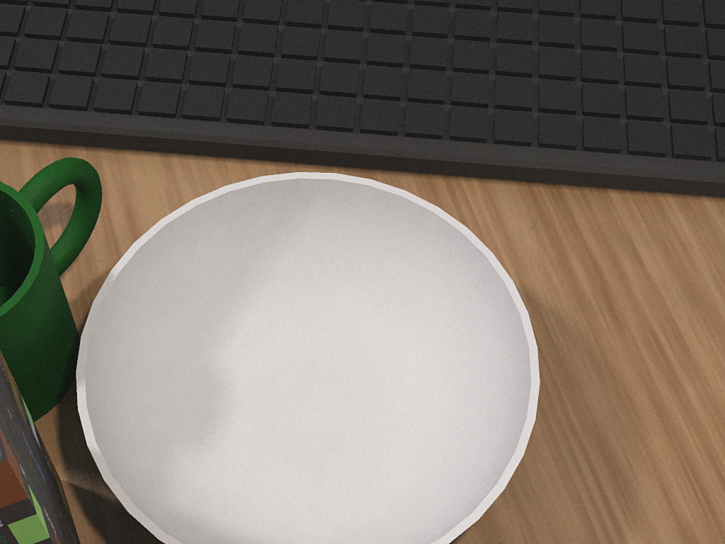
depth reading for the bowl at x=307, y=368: 48.1 centimetres
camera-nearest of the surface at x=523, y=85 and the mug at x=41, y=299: the mug at x=41, y=299
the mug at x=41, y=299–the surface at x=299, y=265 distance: 10.9 centimetres
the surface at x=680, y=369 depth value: 49.1 centimetres
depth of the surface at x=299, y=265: 49.3 centimetres
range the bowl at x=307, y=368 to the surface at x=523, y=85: 16.2 centimetres
